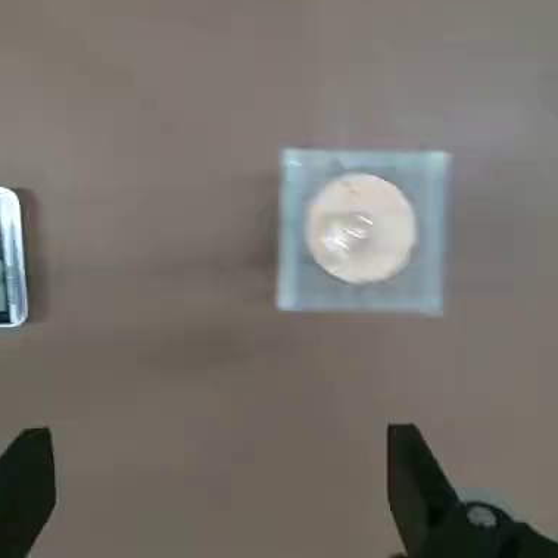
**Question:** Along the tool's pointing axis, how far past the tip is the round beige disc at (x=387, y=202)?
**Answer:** 28.5 centimeters

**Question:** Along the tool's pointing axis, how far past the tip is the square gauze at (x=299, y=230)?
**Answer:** 29.7 centimeters

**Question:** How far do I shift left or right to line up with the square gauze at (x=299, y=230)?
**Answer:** Right by 4.1 centimeters

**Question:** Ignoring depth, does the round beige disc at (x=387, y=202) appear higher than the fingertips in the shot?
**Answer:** Yes

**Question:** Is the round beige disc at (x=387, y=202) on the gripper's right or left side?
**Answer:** Right

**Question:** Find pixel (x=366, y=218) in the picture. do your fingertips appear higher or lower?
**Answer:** Lower

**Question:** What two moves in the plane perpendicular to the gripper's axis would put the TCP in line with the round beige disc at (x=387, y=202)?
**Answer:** Right by 10.7 centimeters and up by 4.3 centimeters

